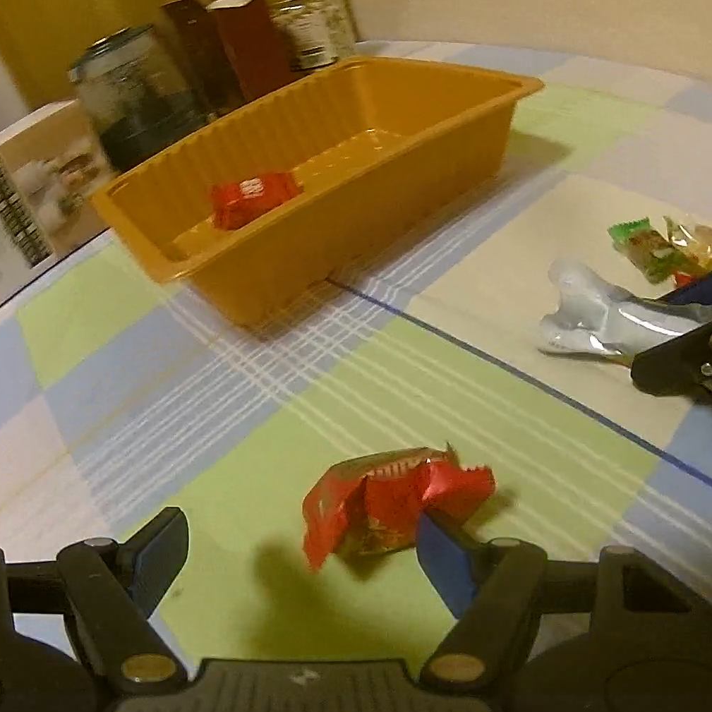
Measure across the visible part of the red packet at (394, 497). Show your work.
Physical span ≈ 3.1 cm
Edges: (384, 453), (407, 546)
Span in the image = √((407 − 384)² + (546 − 453)²) = 96 px
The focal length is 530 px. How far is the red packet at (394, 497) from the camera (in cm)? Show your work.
Depth = focal length × physical span / span in the image = 530 × 3.1 / 96 = 17.1 cm
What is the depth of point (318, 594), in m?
0.179
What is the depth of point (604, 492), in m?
0.167
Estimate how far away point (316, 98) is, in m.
0.407
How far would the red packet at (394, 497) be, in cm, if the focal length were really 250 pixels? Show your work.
Depth = focal length × physical span / span in the image = 250 × 3.1 / 96 = 8.1 cm
